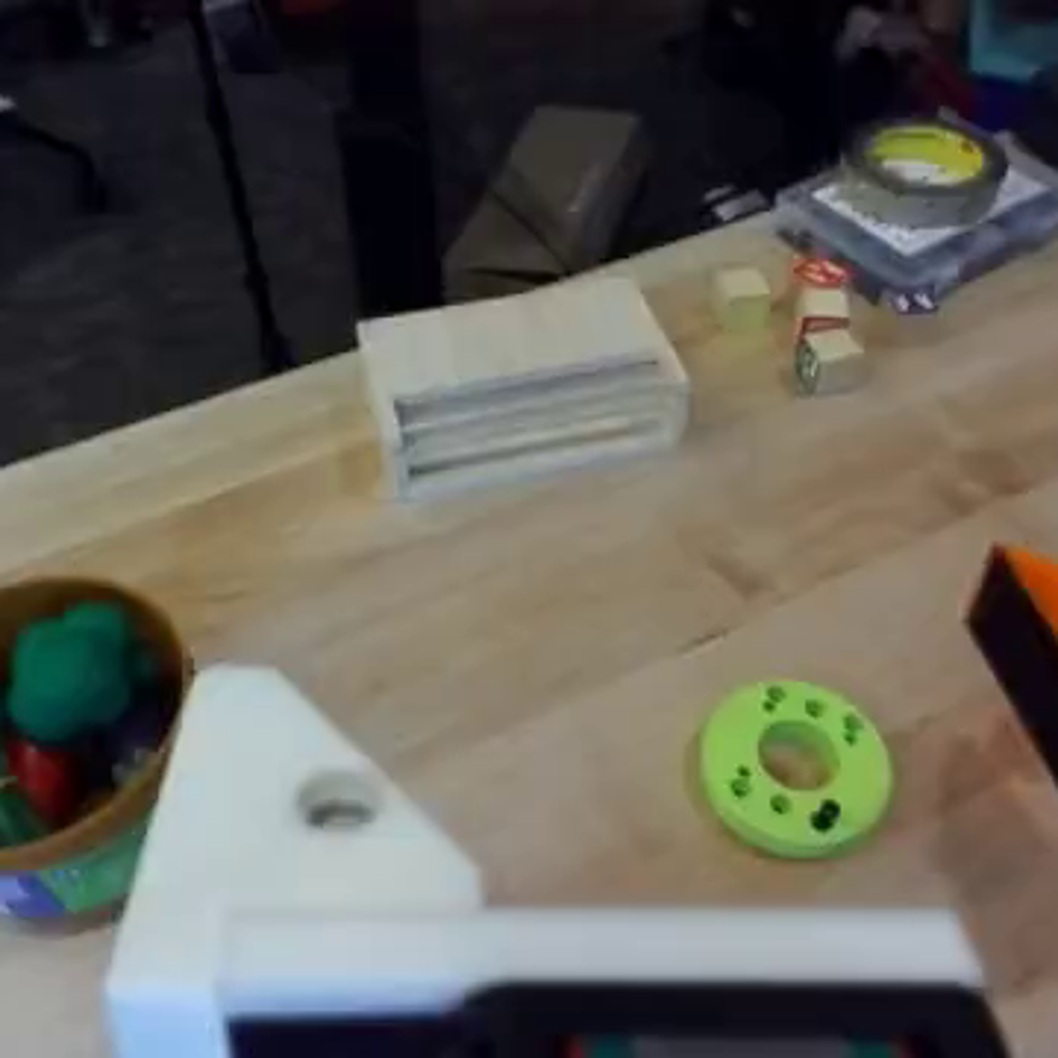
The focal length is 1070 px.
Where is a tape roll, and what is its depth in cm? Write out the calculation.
Location: (921, 166)
Opposite edges: (844, 173), (1006, 173)
Size in pixels = 1006 − 844 = 162 px
True size ≈ 11.1 cm
Distance from the camera = focal length × true size ÷ size in pixels = 1070 × 11.1 ÷ 162 = 73.3 cm
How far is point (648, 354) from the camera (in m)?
0.65
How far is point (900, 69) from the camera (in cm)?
232.6
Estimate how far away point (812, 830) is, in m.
0.49
